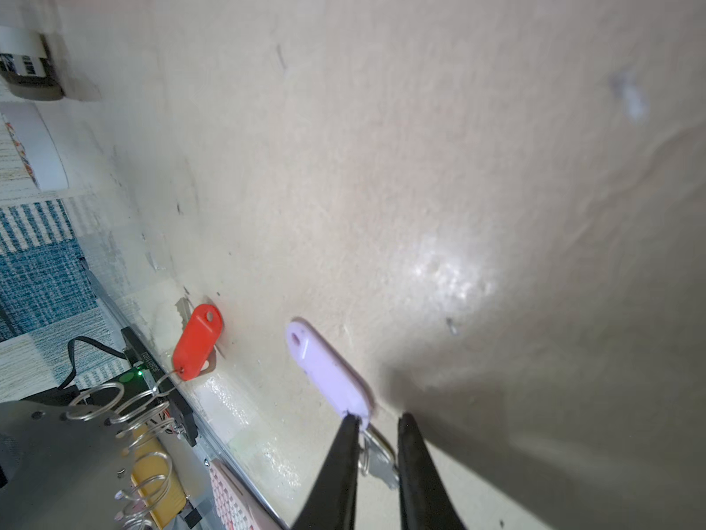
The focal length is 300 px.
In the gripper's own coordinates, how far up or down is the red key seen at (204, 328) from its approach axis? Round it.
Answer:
It's 3 cm down.
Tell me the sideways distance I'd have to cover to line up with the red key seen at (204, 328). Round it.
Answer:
It comes to 11 cm left.
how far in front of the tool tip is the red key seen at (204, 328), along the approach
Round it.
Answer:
Around 8 cm forward.
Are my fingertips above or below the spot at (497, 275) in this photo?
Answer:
In the photo, the fingertips are below the spot at (497, 275).
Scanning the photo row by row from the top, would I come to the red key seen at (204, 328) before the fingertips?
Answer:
Yes.
